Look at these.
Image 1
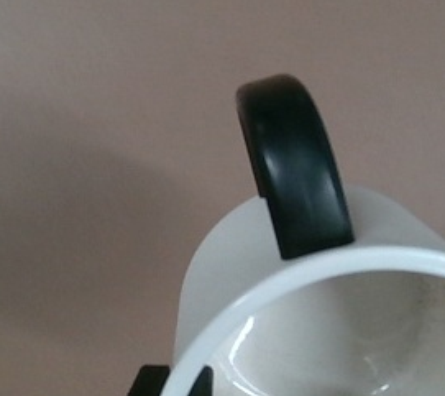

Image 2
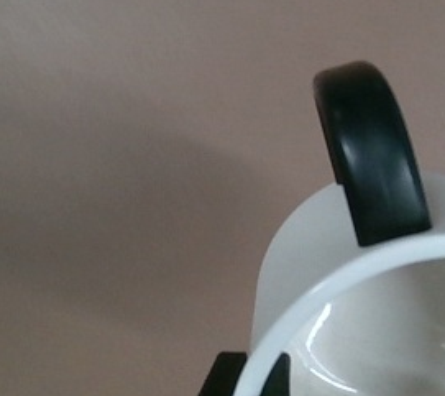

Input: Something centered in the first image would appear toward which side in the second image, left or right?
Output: right
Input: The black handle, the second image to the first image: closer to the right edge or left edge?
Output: left edge
